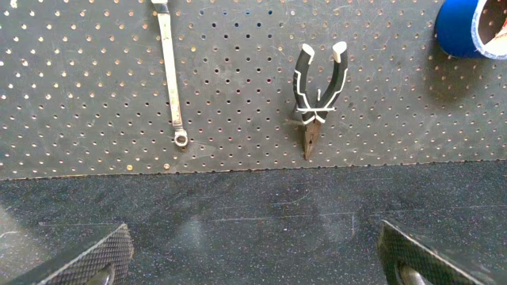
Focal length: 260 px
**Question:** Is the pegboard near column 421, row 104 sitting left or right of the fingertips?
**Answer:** Right

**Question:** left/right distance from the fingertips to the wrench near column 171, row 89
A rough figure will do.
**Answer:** Left by 108 millimeters

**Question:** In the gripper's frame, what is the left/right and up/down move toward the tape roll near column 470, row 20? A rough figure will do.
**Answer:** Right by 214 millimeters / up by 70 millimeters

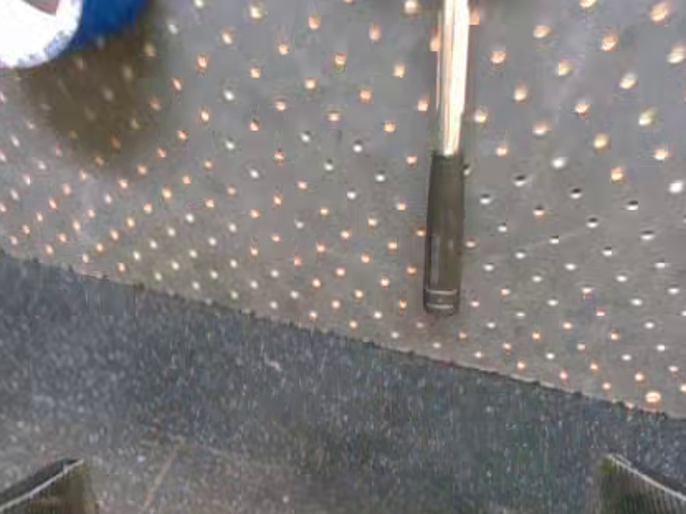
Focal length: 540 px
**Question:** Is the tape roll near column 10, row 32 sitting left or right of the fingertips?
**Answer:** Left

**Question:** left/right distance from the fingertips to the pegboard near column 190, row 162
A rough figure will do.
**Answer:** Left by 85 millimeters

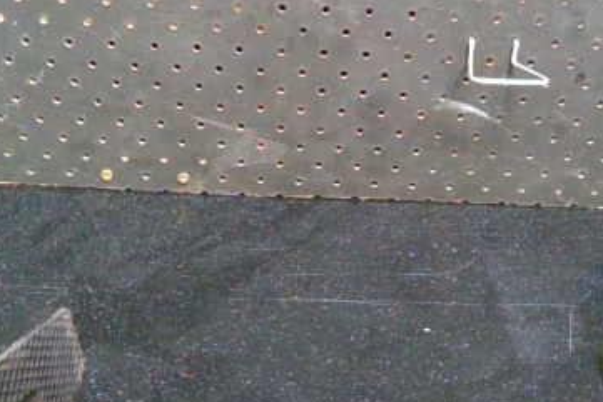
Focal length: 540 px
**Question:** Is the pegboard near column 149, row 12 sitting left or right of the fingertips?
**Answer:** Left

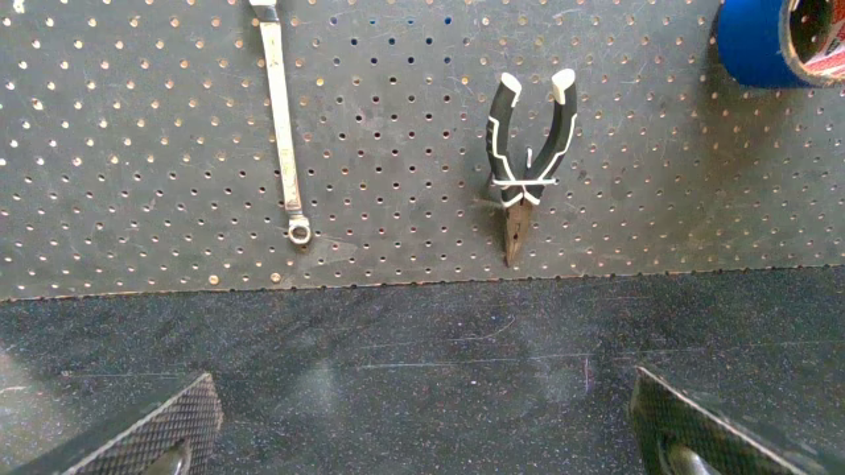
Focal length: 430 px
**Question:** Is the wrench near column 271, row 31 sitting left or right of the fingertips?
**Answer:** Left

